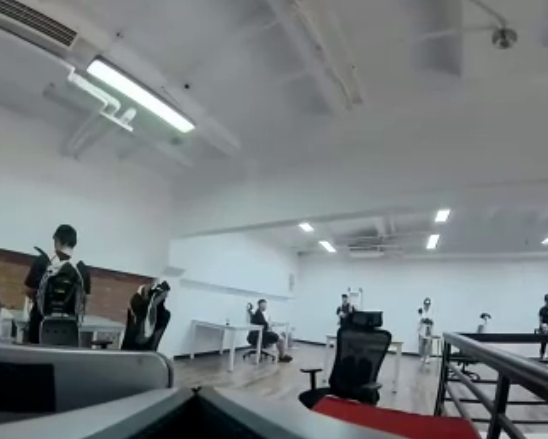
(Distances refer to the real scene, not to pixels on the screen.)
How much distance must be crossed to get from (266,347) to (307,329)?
1.080 metres

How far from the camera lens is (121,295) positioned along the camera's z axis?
287.0 cm

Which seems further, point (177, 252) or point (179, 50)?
point (177, 252)

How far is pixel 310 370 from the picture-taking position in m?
1.898

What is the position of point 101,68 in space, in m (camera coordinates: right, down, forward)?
(-1.216, -1.230, 1.572)

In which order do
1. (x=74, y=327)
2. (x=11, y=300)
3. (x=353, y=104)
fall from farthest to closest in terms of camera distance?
(x=353, y=104)
(x=11, y=300)
(x=74, y=327)

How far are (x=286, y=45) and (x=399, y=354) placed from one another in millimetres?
3940

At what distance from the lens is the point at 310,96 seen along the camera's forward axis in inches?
111.78

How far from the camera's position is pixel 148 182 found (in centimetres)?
352.3

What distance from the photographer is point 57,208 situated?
227.4cm

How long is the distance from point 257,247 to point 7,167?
4.628 metres

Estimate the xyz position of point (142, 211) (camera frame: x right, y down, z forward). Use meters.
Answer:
(-1.854, -0.159, 3.335)

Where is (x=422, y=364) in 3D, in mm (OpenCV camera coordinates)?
(3182, 2731, 4606)

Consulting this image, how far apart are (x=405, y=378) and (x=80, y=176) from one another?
5.764m

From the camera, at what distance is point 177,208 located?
376.9cm

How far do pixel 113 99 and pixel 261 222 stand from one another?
6.576 ft

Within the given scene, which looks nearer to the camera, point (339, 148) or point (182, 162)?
point (339, 148)

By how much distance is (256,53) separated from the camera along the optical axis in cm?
230.0

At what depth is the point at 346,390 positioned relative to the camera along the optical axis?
1.839 m

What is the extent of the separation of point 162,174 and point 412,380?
5265 mm

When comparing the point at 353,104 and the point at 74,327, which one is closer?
the point at 74,327

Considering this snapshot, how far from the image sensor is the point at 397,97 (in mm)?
2730

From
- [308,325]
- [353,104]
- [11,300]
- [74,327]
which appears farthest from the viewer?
[308,325]
